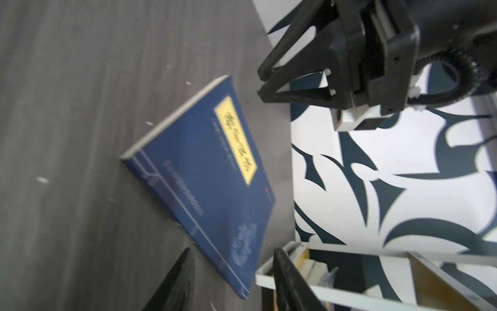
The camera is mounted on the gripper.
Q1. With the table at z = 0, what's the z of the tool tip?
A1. 2.1 inches

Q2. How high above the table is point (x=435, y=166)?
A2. 11.4 inches

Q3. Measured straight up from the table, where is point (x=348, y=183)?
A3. 5.0 inches

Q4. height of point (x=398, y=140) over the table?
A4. 9.4 inches

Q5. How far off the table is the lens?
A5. 4.1 inches

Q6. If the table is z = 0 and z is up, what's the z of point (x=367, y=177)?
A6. 6.6 inches

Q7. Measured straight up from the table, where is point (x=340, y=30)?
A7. 4.5 inches

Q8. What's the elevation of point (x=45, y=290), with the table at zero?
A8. 0.0 inches

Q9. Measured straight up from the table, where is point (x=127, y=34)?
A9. 0.0 inches

